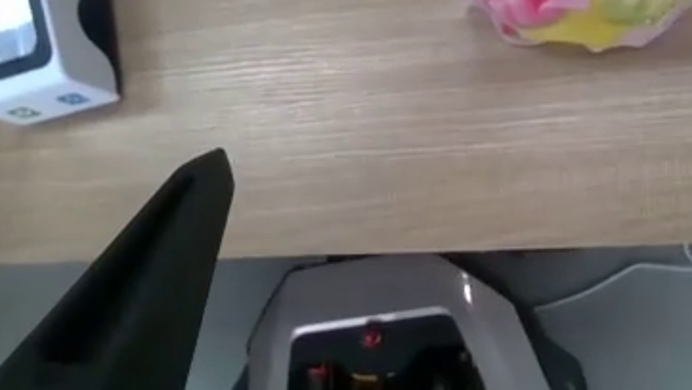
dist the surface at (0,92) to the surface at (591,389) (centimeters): 98.2
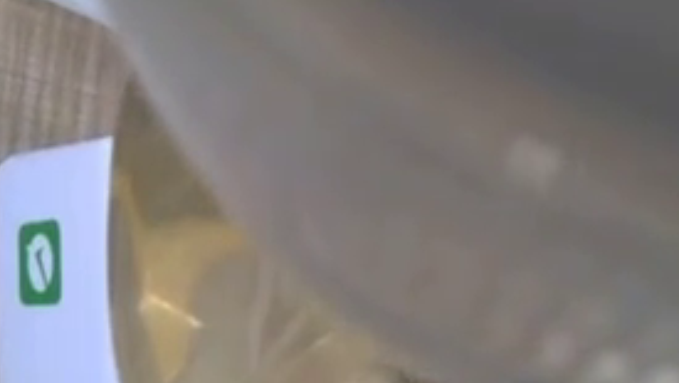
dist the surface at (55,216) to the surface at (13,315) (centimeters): 2.6
